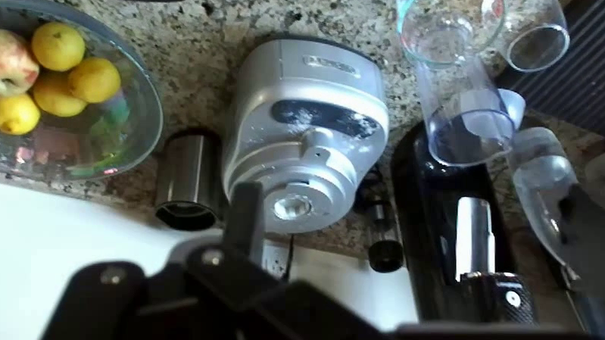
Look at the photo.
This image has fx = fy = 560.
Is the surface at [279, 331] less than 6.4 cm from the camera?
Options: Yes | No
No
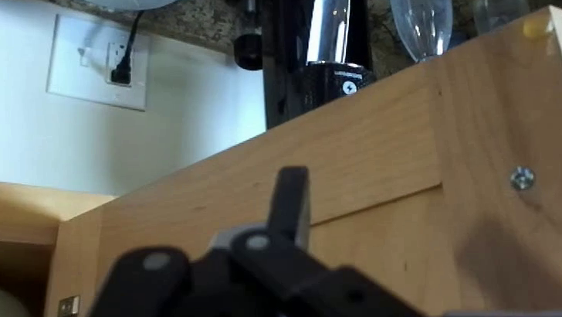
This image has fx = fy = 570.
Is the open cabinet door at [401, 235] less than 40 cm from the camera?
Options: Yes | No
Yes
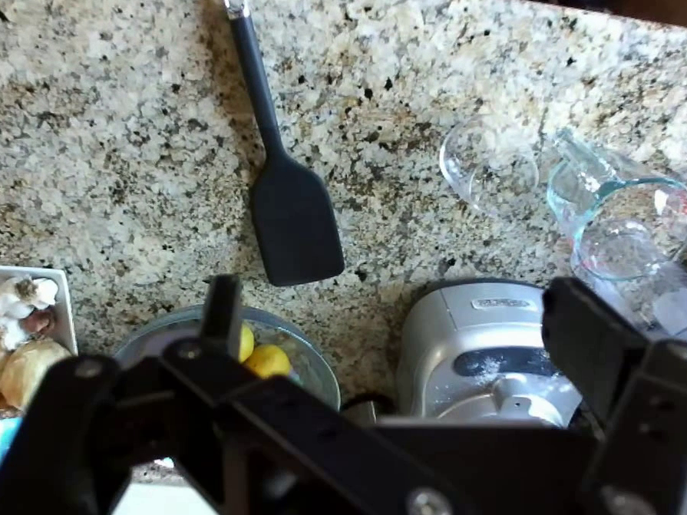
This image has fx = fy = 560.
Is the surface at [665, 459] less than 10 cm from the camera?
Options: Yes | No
Yes
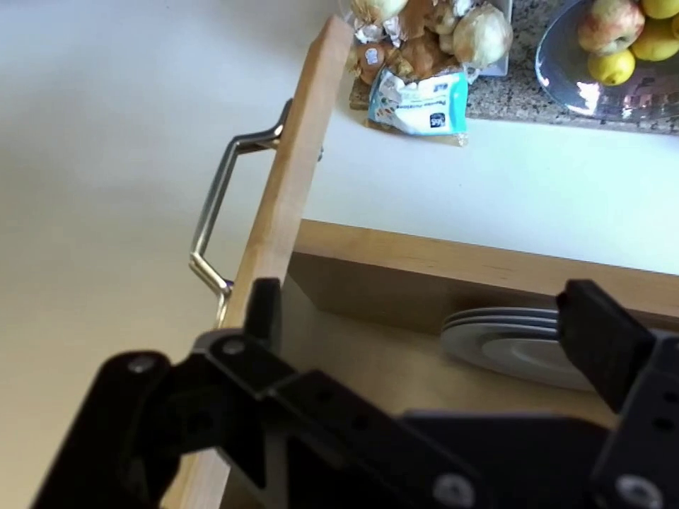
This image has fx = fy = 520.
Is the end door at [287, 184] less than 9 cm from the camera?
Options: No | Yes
No
